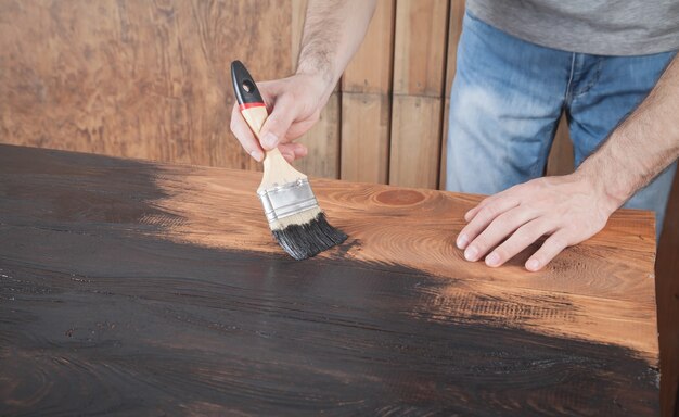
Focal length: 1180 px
(1) Compare the depth of the spot at 337,348 and the brush handle near 255,124; which is closer to the camera?
Solution: Going with the spot at 337,348.
(2) Is the gap between the camera and the paintbrush near 283,185 smaller than 0.95 metres?
Solution: no
(3) What's the depth of the spot at 62,272 in this frame (m)?
Solution: Approximately 1.24 metres.
